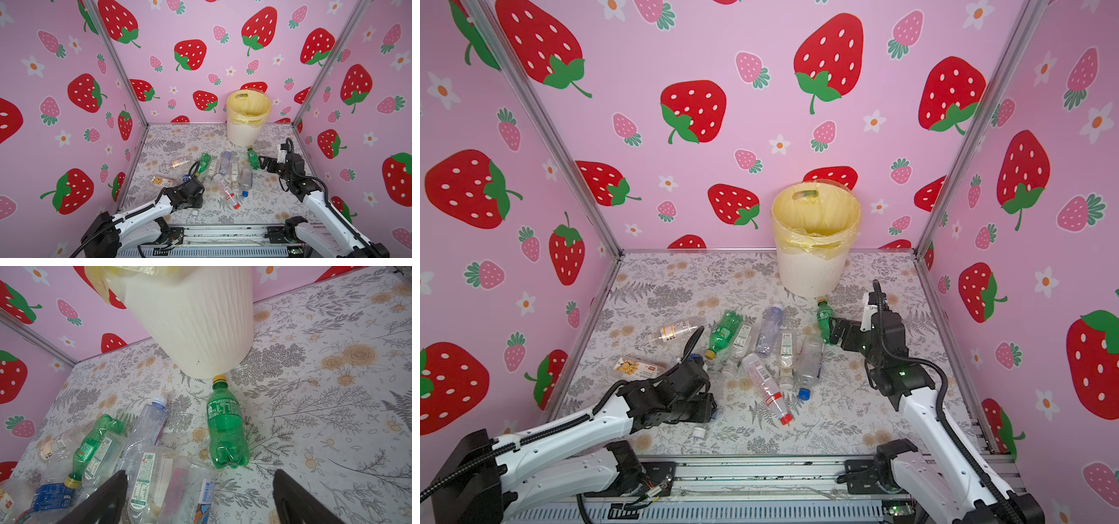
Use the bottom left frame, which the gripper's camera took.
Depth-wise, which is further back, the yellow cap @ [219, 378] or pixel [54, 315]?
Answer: pixel [54, 315]
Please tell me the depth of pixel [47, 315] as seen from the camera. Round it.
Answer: 54 cm
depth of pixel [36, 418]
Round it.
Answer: 60 cm
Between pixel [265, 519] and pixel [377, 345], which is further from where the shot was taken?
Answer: pixel [377, 345]
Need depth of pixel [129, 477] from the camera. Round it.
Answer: 27 cm
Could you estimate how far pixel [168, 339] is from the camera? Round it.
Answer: 27 cm
